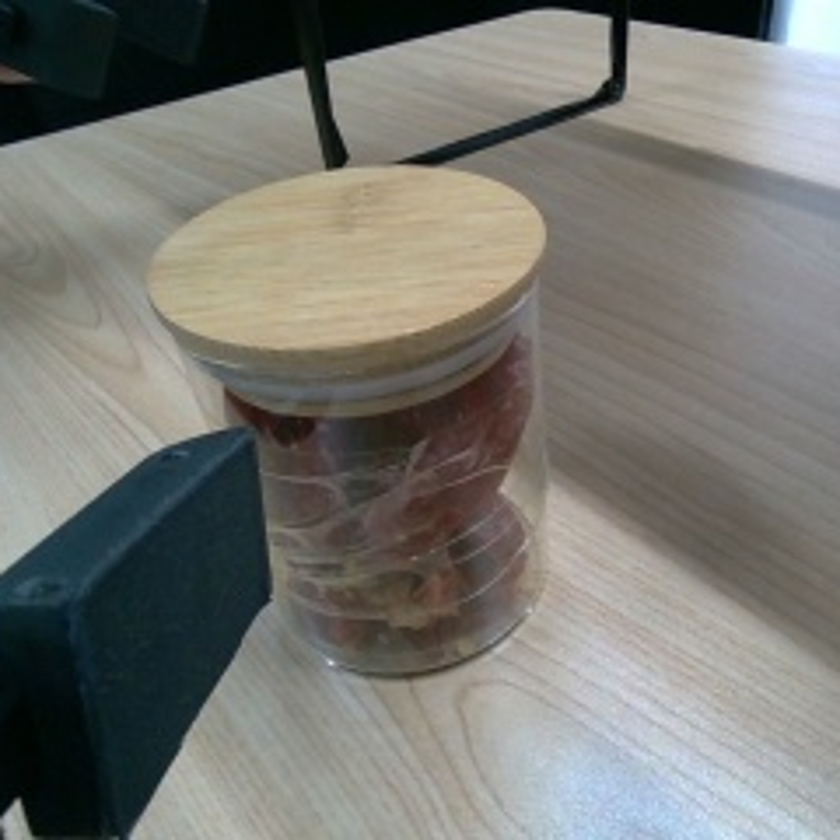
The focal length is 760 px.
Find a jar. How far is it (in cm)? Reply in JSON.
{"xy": [344, 292], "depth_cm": 11.7}
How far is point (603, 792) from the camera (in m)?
0.140
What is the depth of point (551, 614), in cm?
17.1
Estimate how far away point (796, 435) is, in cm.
21.4
